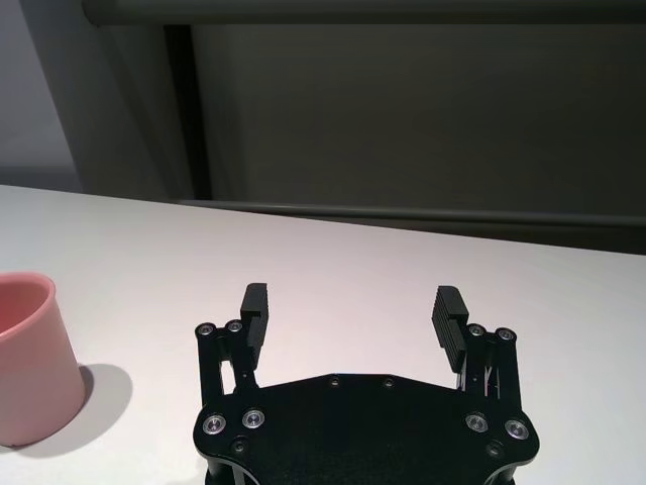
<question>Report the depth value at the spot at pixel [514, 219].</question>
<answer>About 718 millimeters from the camera.</answer>
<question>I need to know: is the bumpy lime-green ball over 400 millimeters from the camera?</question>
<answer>I can't see the bumpy lime-green ball here.</answer>
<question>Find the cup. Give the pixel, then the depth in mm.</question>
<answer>[31, 358], 203 millimeters</answer>
